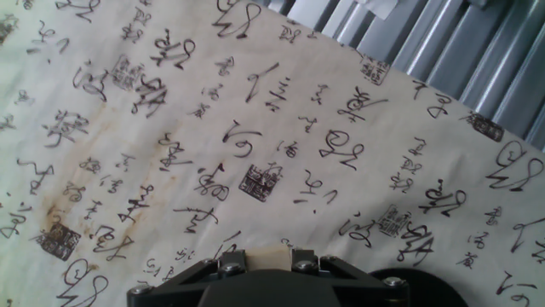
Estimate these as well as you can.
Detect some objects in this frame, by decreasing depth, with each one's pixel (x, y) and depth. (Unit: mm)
1. grey metal radiator: [489, 55], 400 mm
2. white paper piece: [141, 141], 388 mm

